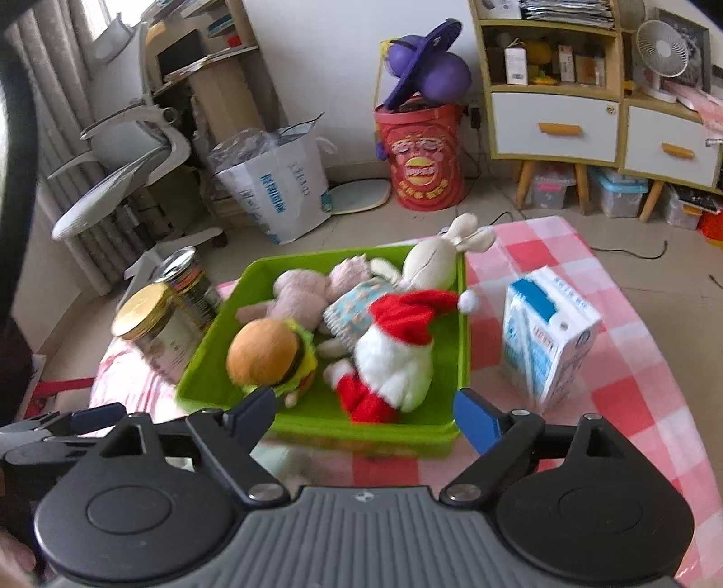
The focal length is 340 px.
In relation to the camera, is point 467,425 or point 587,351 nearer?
point 467,425

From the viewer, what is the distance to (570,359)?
192 millimetres

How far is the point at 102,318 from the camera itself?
118.5cm

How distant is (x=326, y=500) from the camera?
0.179ft

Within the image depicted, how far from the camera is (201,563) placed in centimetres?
3.6

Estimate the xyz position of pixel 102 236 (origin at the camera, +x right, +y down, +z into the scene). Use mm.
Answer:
(-1217, -366, 1190)

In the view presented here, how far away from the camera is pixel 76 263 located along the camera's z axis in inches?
45.37

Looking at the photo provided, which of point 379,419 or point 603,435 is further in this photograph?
point 379,419

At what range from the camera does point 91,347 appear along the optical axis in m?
1.065

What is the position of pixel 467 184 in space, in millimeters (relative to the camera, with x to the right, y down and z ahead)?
(360, -457, 1081)

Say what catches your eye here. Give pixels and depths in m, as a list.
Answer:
- Santa plush (398,362): 0.236 m
- tall can (190,281): 0.320 m
- pink plush (303,294): 0.339 m
- gold-lidded jar (154,326): 0.315 m
- burger plush (267,353): 0.270 m
- blue dress (360,310): 0.305 m

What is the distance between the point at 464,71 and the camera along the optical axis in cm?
70.8

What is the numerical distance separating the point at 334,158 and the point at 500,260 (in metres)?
1.091

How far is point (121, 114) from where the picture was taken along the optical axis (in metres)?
0.664

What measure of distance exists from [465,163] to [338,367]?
1025 millimetres

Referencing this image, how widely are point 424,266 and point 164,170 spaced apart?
1.029m

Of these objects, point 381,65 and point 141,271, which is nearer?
point 381,65

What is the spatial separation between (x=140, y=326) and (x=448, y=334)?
32.1cm
